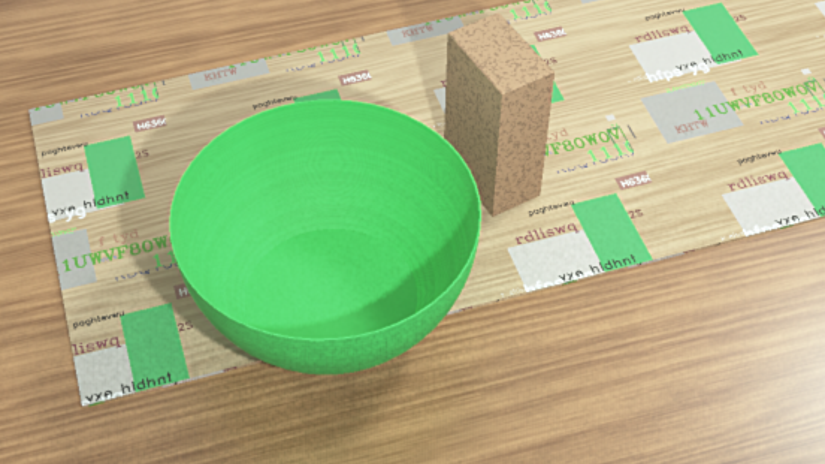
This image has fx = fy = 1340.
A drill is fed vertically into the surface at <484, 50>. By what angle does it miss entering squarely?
0 deg.
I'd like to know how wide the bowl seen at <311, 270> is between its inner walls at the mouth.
18.7 cm.
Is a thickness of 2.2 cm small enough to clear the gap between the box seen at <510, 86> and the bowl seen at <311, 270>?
Yes.
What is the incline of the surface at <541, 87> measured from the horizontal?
90 deg.
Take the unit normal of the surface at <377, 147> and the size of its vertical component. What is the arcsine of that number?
16 deg.
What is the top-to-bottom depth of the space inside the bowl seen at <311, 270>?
8.7 cm.
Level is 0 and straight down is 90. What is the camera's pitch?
51 deg.
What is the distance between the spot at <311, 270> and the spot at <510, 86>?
18.3 cm.
